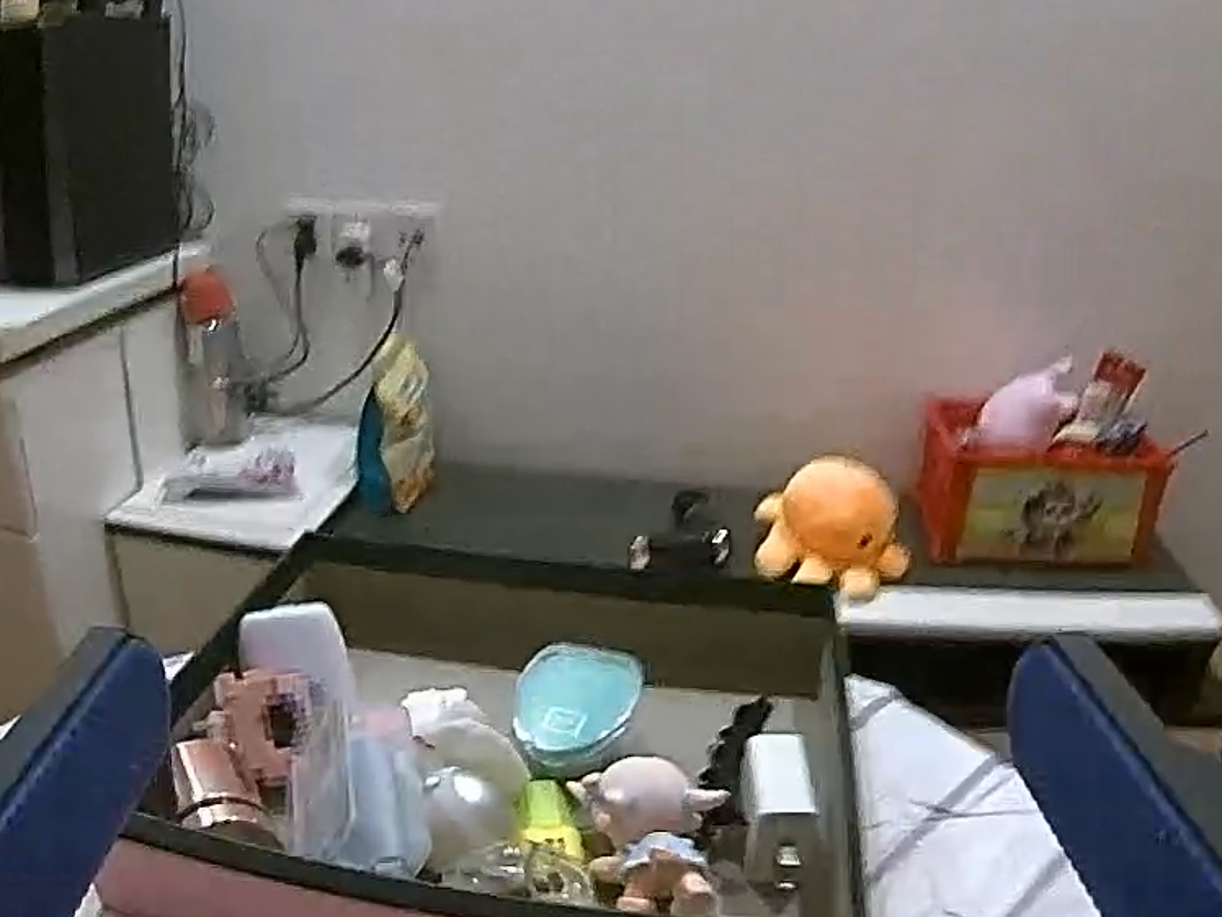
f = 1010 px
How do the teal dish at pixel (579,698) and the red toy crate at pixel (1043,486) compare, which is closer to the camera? The teal dish.
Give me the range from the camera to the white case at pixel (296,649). 41.5 centimeters.
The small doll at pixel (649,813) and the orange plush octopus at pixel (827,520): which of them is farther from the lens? The orange plush octopus.
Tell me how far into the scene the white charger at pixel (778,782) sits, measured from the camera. 35.4 centimeters.
